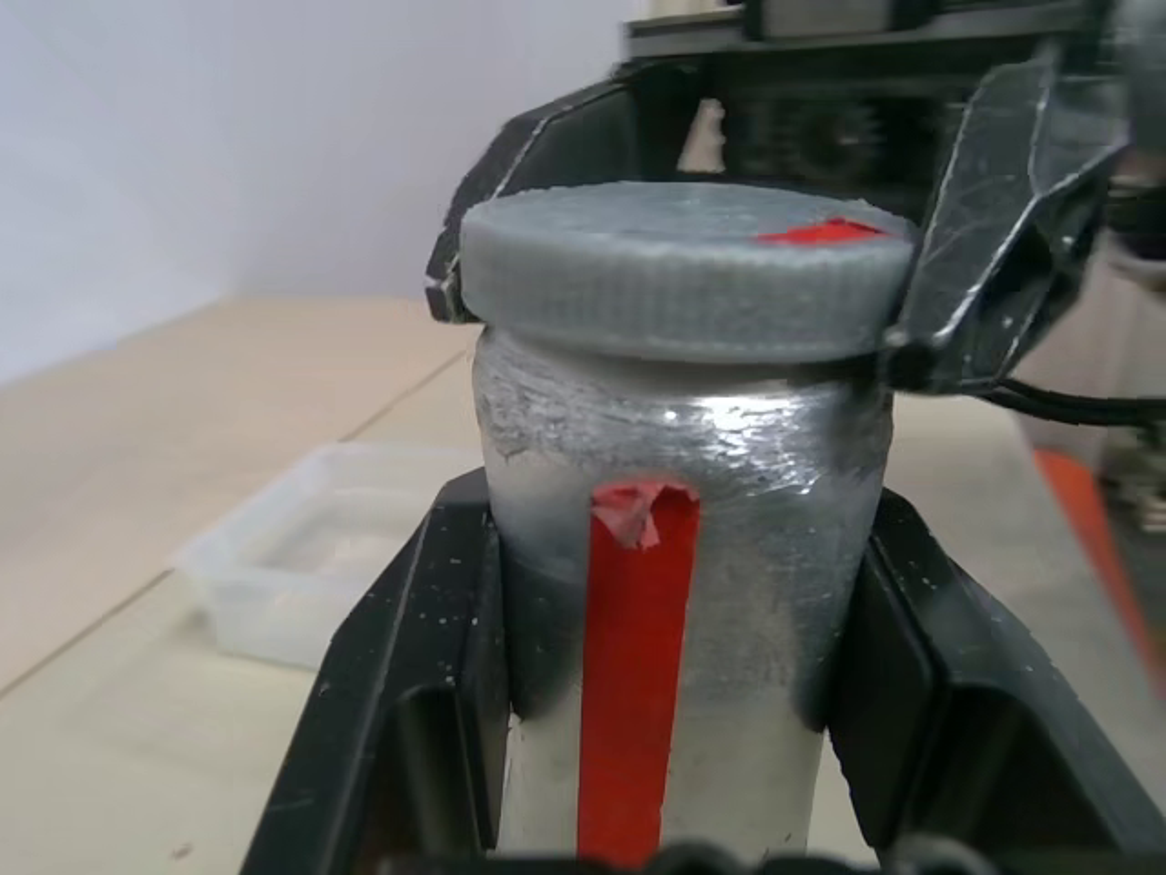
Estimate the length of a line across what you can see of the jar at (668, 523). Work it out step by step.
True span ≈ 3.7 cm
Edge pixels: (496, 523), (869, 523)
Span in pixels = 869 - 496 = 373 px
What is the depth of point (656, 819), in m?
0.077
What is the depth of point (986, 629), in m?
0.062
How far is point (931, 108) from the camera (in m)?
0.107
